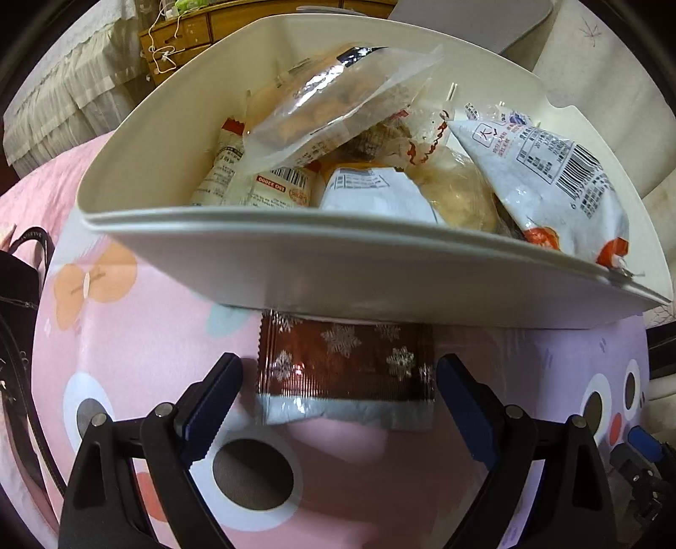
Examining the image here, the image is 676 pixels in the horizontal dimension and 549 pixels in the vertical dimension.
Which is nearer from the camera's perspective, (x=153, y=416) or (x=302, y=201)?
(x=153, y=416)

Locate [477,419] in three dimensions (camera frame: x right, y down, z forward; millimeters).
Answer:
(47, 44, 69)

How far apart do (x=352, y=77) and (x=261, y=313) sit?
4.62 inches

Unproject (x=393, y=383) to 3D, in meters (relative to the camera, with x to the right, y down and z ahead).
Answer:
(0.025, 0.042, 0.107)

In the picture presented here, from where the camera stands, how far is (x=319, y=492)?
3.72 inches

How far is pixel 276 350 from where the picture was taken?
0.108 metres

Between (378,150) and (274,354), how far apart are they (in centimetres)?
11.8

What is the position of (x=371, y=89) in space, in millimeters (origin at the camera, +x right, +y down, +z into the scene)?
(14, -81, 85)

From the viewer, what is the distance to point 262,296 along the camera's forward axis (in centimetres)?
9.5

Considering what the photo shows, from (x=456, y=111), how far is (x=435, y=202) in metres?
0.186

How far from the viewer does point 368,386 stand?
0.344 ft

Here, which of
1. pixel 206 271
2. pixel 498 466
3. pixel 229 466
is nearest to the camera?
pixel 498 466

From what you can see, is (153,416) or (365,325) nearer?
(153,416)

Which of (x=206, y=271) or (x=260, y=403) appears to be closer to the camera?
(x=206, y=271)

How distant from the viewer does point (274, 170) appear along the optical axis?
12.6 centimetres

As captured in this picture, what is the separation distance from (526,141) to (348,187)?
81mm

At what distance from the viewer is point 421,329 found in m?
0.120

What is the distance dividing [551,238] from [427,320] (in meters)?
0.069

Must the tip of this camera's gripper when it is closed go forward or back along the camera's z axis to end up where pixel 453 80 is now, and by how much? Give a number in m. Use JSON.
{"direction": "forward", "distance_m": 0.046}

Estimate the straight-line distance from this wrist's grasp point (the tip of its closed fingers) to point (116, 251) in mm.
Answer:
165

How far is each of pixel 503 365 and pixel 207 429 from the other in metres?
0.148

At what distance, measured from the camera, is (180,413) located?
66mm

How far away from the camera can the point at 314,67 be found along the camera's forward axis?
0.294 ft

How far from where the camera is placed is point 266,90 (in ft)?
0.364

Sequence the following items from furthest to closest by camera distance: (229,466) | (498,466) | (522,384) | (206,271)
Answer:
1. (522,384)
2. (229,466)
3. (206,271)
4. (498,466)

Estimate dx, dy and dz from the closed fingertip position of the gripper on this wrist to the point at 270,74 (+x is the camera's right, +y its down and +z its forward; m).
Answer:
(-0.059, -0.224, 0.039)

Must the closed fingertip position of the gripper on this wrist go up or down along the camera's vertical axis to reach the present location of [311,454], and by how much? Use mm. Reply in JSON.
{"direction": "down", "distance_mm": 43}
